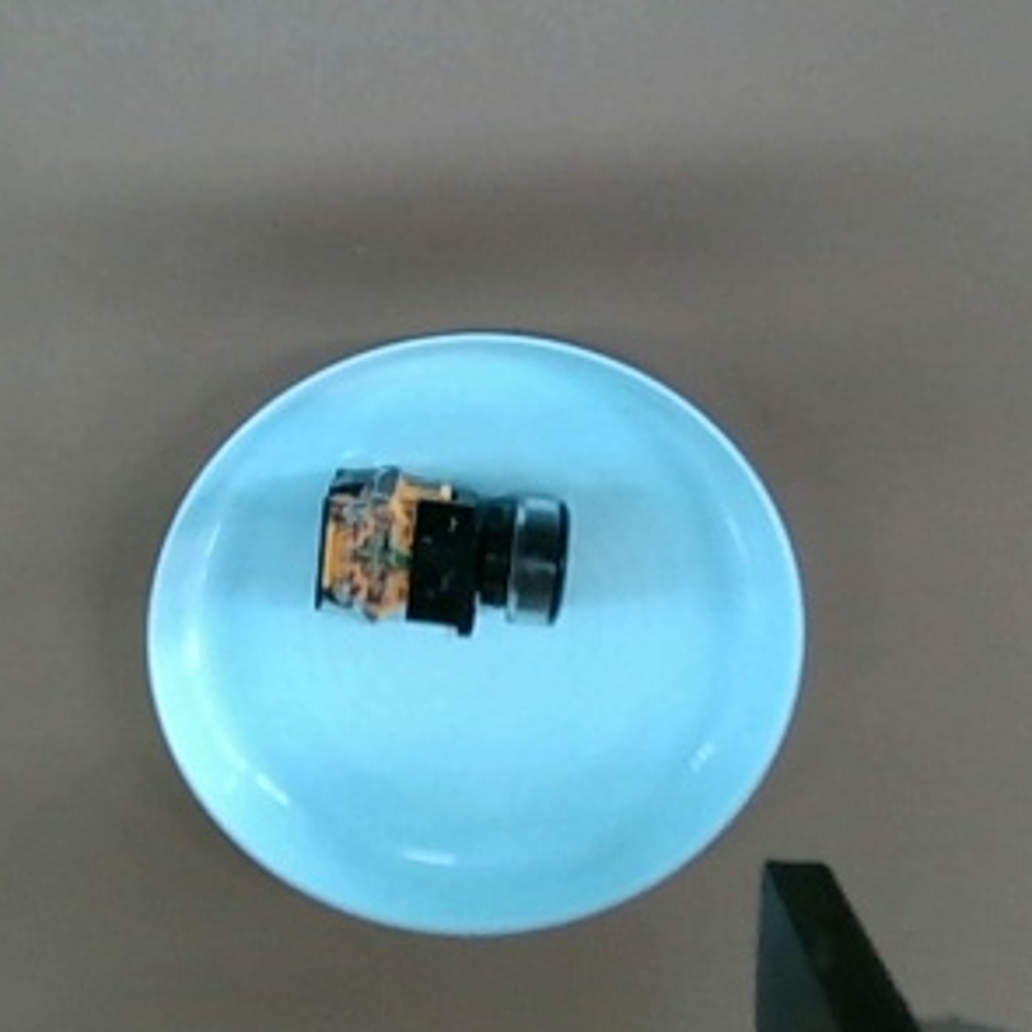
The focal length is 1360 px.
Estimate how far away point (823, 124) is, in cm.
36.9
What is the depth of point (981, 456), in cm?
39.4
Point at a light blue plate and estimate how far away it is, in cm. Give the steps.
Position in the image: (512, 778)
Endpoints: (148, 634), (799, 634)
Size in the image = 799 − 148 = 651 px
Physical size ≈ 18.6 cm
Distance = focal length × physical size / size in the image = 1360 × 18.6 / 651 = 38.9 cm
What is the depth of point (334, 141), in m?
0.367
